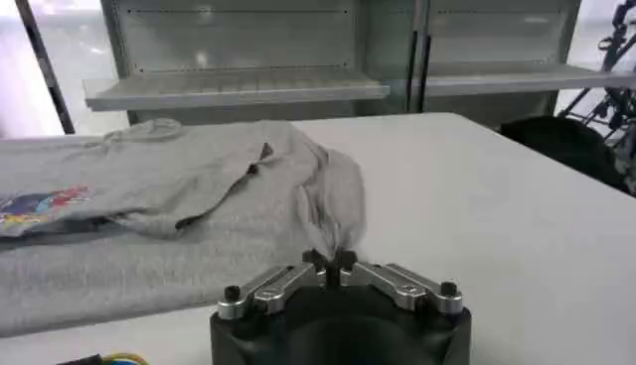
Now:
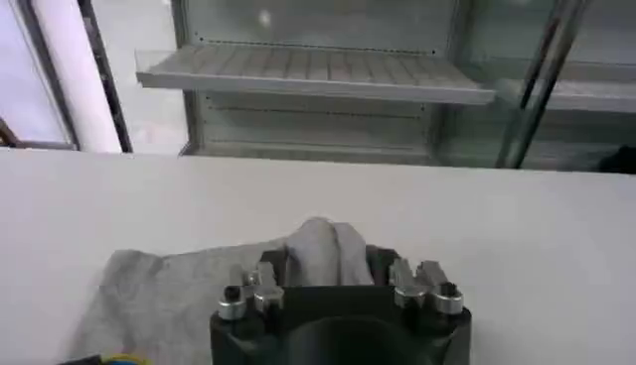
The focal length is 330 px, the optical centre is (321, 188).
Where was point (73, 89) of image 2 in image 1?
[11, 132]
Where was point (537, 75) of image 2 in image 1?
[412, 70]
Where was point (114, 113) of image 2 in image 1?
[67, 130]
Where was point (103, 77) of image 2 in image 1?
[56, 103]
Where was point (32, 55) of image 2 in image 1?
out of view
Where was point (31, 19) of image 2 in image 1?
out of view
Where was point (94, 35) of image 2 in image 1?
[48, 67]
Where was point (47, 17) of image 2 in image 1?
out of view
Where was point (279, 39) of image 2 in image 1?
[212, 65]
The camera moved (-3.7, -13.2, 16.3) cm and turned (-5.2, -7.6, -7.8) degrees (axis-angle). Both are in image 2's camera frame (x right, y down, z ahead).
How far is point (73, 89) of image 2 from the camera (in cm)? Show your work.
In image 1: (11, 132)
Lens distortion: small
Corrected for the turn = (11, 132) rotated by (5.2, 7.6, 7.8) degrees = (90, 72)
Parallax in x = 90 - 73 = 17 px
Pixels from centre = 90 - 321 = -231 px
Depth = (focal length * move right - pixels from centre * move ahead) / parallax = (330 * (-3.7) - (-231) * 16.3) / 17 = (-1221 - (-3765.3)) / 17 = 2544.3 / 17 = 149.7 cm
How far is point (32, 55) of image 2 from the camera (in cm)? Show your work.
In image 1: out of view, so can't triangulate
Depth ≈ 139.1 cm
